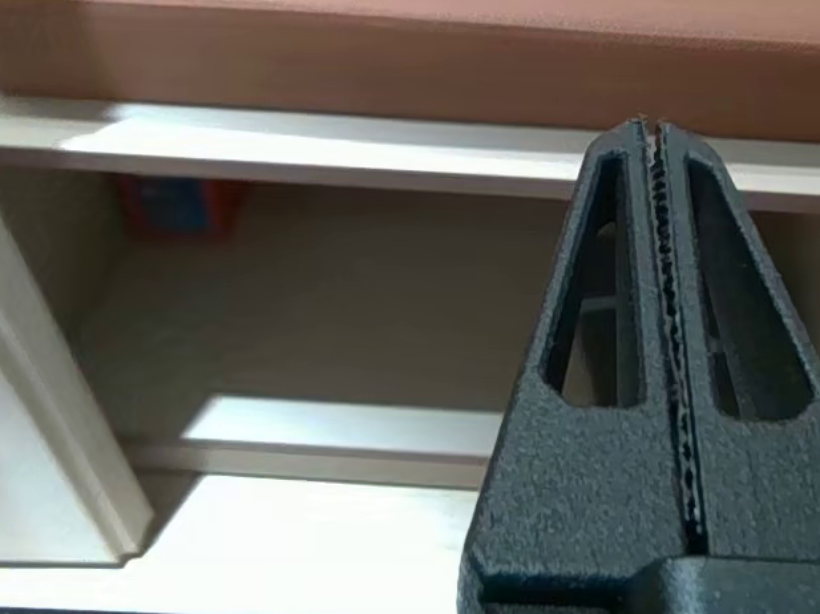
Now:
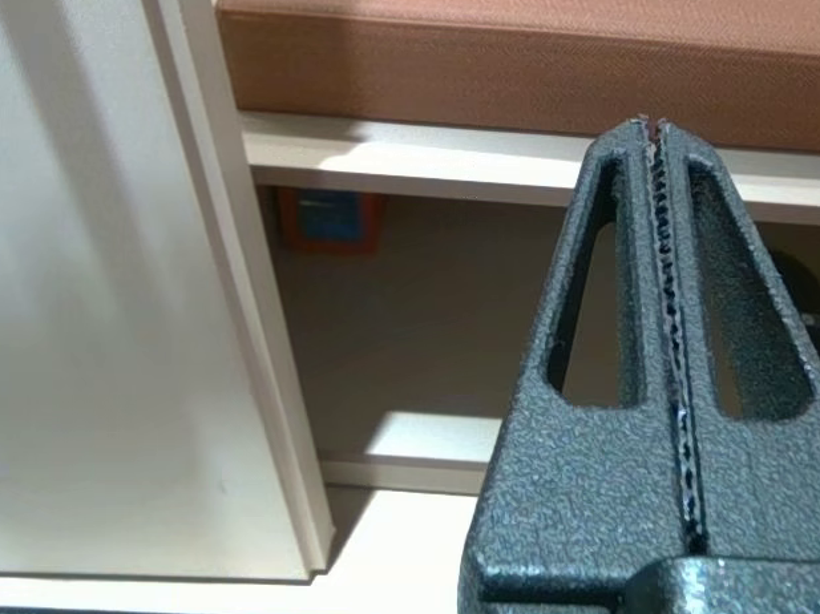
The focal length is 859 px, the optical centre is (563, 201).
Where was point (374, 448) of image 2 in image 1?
[192, 432]
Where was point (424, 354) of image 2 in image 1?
[259, 340]
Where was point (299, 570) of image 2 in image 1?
[105, 554]
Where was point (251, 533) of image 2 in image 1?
[45, 518]
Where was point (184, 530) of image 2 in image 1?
out of view
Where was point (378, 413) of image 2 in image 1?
[202, 398]
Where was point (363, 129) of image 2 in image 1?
[122, 110]
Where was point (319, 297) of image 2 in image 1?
[163, 285]
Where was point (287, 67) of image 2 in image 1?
[35, 49]
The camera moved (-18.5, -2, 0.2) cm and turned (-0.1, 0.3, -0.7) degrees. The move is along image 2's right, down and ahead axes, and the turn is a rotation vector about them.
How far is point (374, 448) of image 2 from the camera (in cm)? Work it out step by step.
Same point in image 1: (192, 432)
Lens distortion: small
Without the rotation = (192, 432) rotated by (0.1, -0.3, 0.7) degrees = (184, 426)
Disparity in x = 184 − 374 = -190 px
Pixels from centre = 184 − 563 = -379 px
Depth = (focal length × move right − pixels from centre × move ahead) ÷ disparity = (859 × (-18.5) − (-379) × 0.2) ÷ (-190) = (-15891.5 − (-75.8)) ÷ (-190) = -15815.7 ÷ (-190) = 83.2 cm
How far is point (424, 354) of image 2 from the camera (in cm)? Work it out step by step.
Same point in image 1: (259, 340)
Lens distortion: small
Without the rotation = (259, 340) rotated by (0.1, -0.3, 0.7) degrees = (252, 335)
Disparity in x = 252 − 424 = -172 px
Pixels from centre = 252 − 563 = -311 px
Depth = (focal length × move right − pixels from centre × move ahead) ÷ disparity = (859 × (-18.5) − (-311) × 0.2) ÷ (-172) = (-15891.5 − (-62.2)) ÷ (-172) = -15829.3 ÷ (-172) = 92.0 cm
